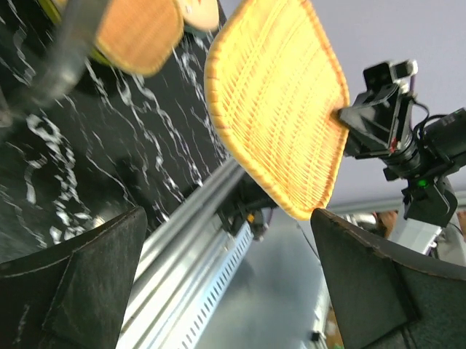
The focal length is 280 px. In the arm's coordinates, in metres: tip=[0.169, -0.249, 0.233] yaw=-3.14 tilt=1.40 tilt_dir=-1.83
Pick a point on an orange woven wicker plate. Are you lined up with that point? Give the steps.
Orange woven wicker plate: pixel (277, 89)
Spot straight below the gripper: (31, 245)
Offset right in the picture ≈ 0.081 m
Offset up in the picture ≈ 0.140 m
Picture right, in the arm's axes = (cos(yaw), sin(yaw)) = (cos(-3.14), sin(-3.14)) = (-1.000, -0.002)
Picture up, in the arm's axes = (-sin(yaw), cos(yaw)) = (0.002, -1.000)
Move = offset right * picture right + offset up * picture up = 0.081 * (-1.000, -0.002) + 0.140 * (0.002, -1.000) = (-0.081, -0.140) m
Target = tip + move = (0.169, -0.249) + (-0.081, -0.140) = (0.088, -0.389) m
Distance to move = sqrt((-0.081)^2 + (-0.140)^2) = 0.162 m
Lined up (within 0.02 m)? 0.162 >= 0.02, so no
